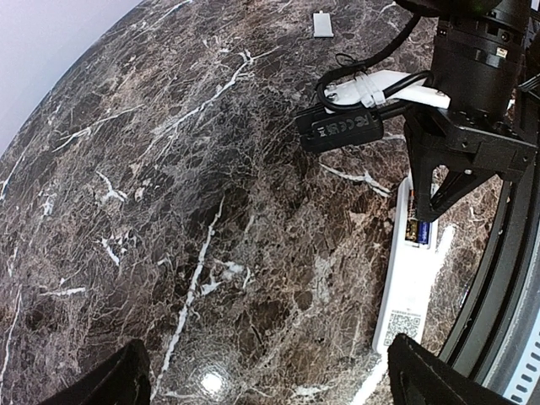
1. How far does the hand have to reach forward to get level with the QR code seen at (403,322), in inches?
3 in
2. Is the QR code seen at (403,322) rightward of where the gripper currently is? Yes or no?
Yes
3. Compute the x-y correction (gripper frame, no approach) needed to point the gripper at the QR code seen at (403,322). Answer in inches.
4 in right and 3 in down
